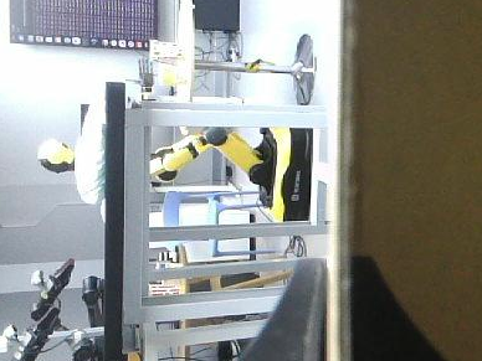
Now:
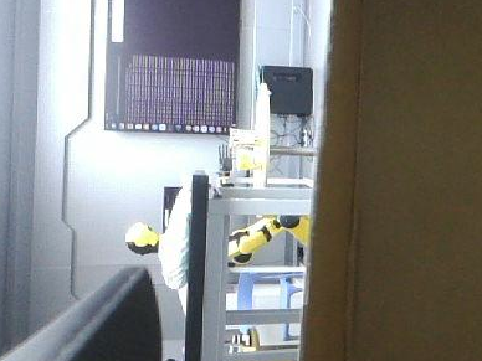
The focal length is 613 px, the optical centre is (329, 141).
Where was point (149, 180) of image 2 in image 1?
[64, 97]
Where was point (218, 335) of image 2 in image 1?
[141, 252]
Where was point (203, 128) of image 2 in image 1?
[121, 42]
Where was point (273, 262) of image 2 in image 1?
[201, 180]
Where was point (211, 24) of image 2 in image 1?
out of view
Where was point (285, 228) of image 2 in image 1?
[212, 146]
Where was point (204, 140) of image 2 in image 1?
[123, 55]
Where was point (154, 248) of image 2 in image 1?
[71, 166]
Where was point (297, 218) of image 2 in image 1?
[225, 135]
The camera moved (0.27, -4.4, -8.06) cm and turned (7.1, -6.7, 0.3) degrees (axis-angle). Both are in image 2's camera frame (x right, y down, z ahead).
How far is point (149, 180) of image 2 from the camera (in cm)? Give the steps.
In image 1: (64, 97)
Lens distortion: small
With the camera's turn undone = (64, 97) rotated by (-7.1, 6.7, -0.3) degrees = (146, 175)
Parallax in y = 175 - 180 = -5 px, too small to triangulate
Depth ≈ 553.7 cm
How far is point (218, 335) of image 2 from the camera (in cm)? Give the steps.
In image 1: (141, 252)
Lens distortion: small
With the camera's turn undone = (141, 252) rotated by (-7.1, 6.7, -0.3) degrees = (213, 329)
Parallax in y = 329 - 335 = -6 px, too small to triangulate
Depth ≈ 179.2 cm
